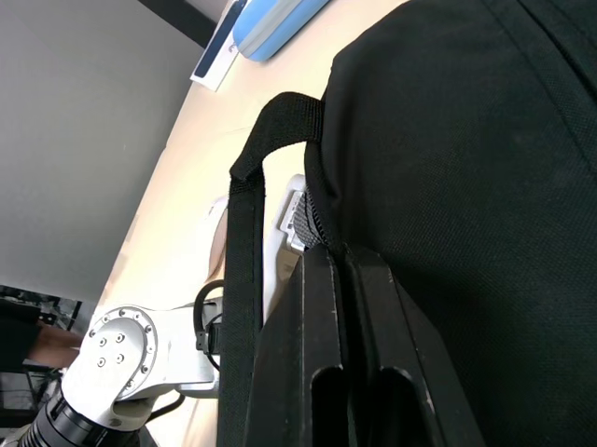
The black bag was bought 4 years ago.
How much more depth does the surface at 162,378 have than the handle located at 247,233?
about 9.6 centimetres
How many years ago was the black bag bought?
The black bag was bought 4 years ago.
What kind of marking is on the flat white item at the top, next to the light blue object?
A dark blue stripe
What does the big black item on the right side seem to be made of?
Woven fabric
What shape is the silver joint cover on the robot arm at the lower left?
Round
